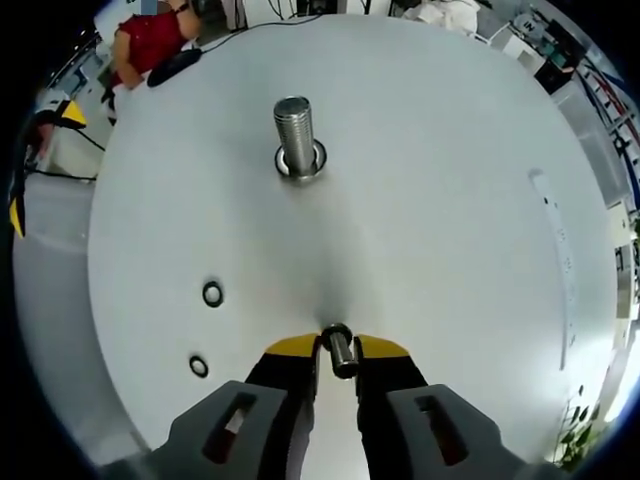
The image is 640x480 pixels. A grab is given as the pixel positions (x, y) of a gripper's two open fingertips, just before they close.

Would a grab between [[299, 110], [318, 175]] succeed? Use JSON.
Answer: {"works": true}

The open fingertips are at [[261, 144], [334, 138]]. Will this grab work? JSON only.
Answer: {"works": true}

